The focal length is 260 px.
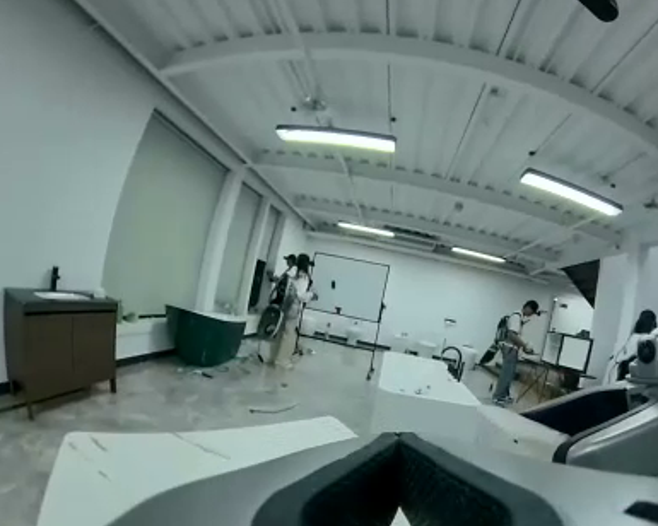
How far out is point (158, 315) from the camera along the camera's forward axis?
3099 millimetres

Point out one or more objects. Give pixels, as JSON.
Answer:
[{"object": "tabletop", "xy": [173, 461]}]

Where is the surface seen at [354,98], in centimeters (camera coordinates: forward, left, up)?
(234.7, -17.7, 159.1)

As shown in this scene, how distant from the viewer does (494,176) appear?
107.88 inches

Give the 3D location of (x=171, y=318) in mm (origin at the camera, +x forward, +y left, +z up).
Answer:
(2815, 1808, -564)

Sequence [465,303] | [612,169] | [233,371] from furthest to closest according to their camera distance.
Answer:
[465,303] > [233,371] > [612,169]

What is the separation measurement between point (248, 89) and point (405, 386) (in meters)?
3.177

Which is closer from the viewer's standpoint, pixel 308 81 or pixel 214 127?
pixel 308 81

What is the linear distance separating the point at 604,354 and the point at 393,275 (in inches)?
145.85

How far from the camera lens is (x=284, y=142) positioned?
11.558 feet

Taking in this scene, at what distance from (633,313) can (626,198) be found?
155.7cm

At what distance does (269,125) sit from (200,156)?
3.295 feet

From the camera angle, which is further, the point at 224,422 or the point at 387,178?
the point at 387,178

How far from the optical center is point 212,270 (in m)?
3.810

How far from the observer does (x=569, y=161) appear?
1861 mm

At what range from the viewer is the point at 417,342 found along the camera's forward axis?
13.204ft

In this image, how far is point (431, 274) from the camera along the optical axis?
4.179 m

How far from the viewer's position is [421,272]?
4.227 meters
